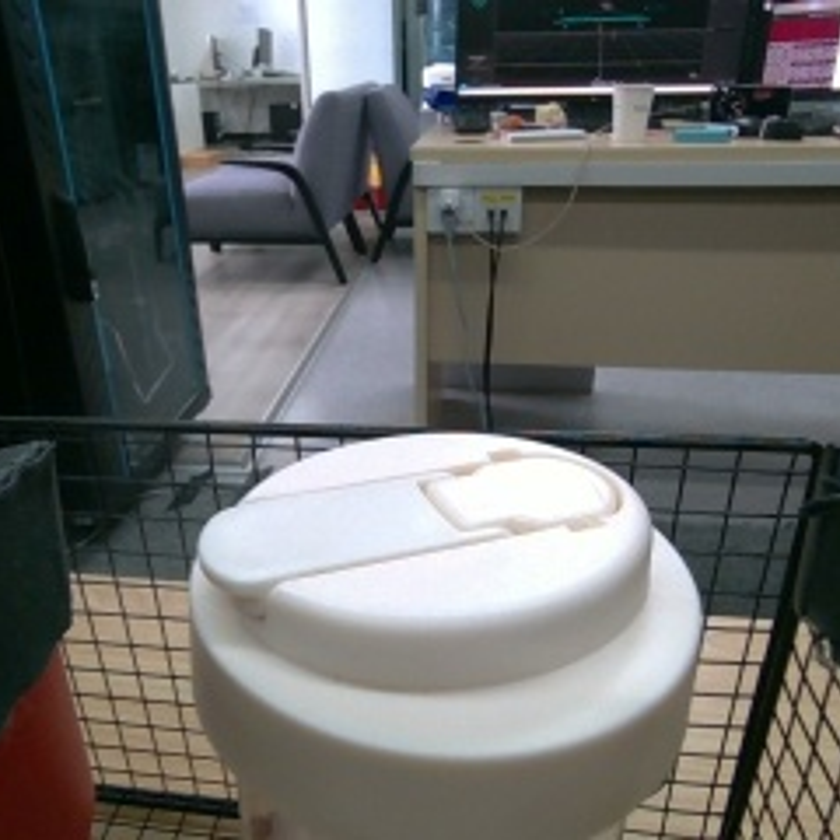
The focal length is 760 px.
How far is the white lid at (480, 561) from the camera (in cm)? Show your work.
Real size ~ 6.7 cm
Endpoints: (201, 561), (649, 561)
Size in the image = 649 - 201 = 448 px
Depth = focal length * real size / size in the image = 760 * 6.7 / 448 = 11.4 cm
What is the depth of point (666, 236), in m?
1.373
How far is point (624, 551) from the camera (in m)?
0.113
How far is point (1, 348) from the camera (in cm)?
123.8
